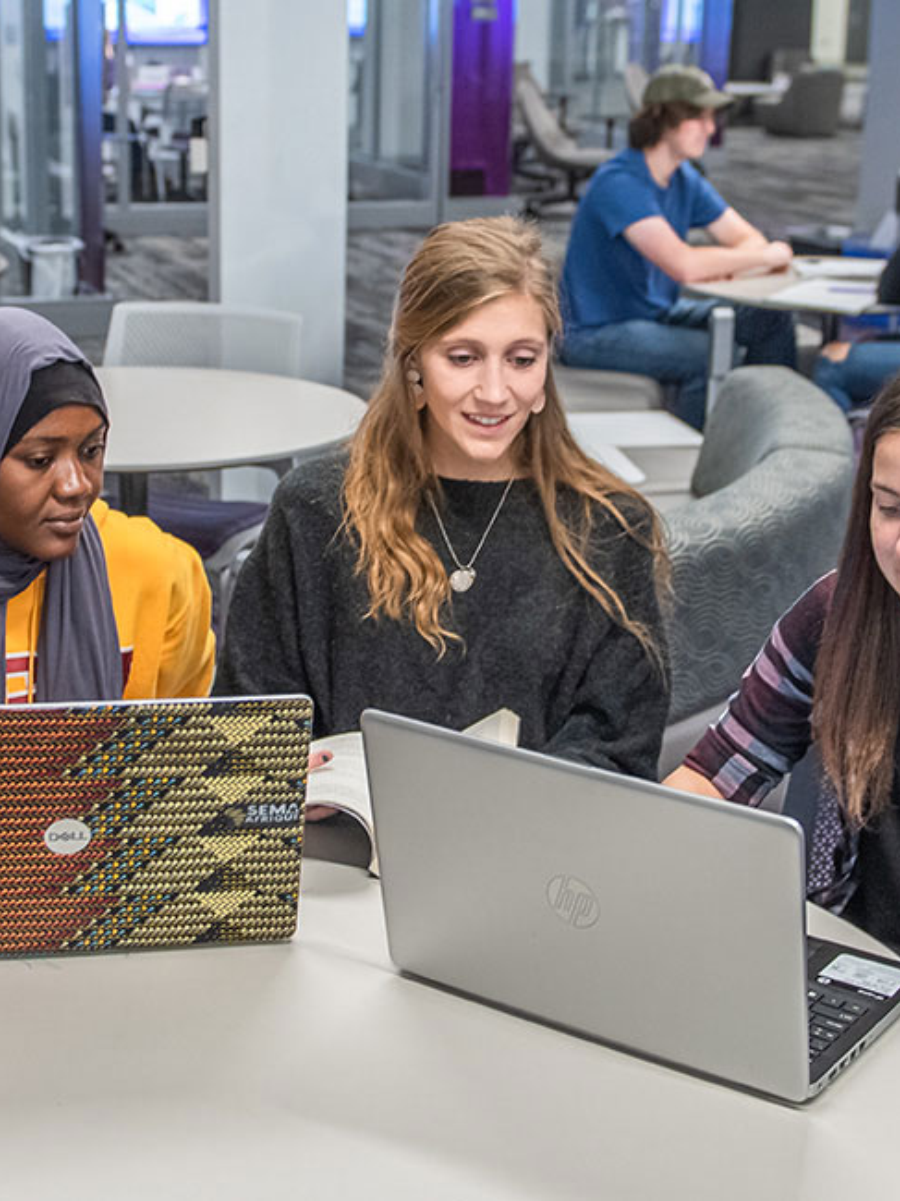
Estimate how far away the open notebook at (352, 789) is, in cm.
210.0
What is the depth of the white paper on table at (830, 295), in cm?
573.4
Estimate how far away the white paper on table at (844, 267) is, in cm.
634.8
